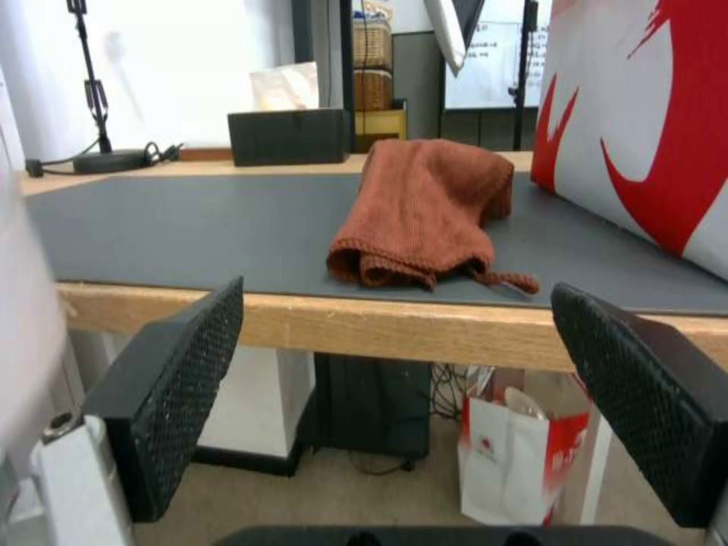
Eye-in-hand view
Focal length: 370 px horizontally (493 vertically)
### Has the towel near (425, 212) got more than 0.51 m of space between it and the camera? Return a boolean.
False

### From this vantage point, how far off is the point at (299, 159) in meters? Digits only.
0.726

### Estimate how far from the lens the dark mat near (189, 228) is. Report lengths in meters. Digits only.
0.360

